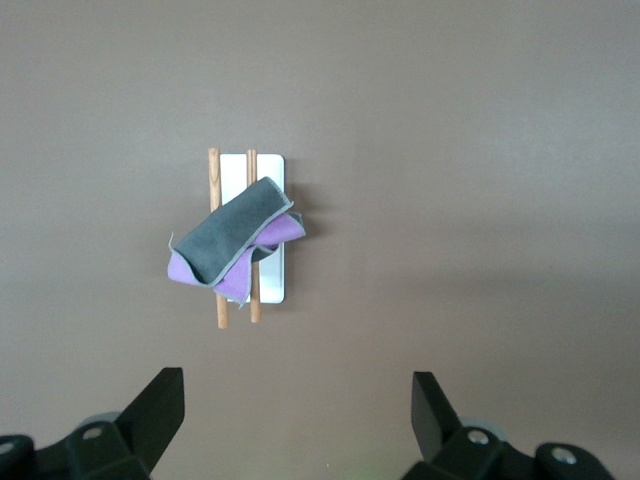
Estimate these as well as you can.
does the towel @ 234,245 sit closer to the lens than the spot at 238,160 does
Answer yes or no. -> yes
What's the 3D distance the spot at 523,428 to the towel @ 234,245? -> 575 mm
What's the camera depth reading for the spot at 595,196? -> 587 mm
